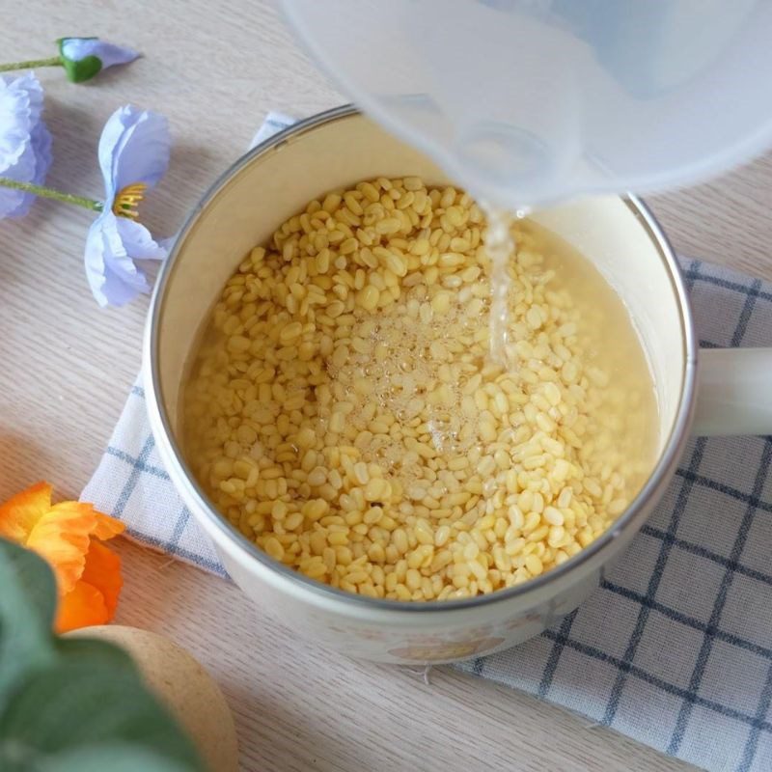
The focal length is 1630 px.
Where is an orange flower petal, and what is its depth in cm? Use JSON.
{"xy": [92, 592], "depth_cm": 50.8}
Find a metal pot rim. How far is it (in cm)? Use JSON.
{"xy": [380, 603], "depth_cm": 43.5}
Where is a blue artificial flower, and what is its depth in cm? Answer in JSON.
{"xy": [124, 194], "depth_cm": 56.6}
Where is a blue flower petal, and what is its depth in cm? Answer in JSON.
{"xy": [133, 150], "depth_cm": 56.2}
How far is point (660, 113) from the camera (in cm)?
41.3
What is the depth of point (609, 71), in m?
0.416
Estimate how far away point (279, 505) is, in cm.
50.7
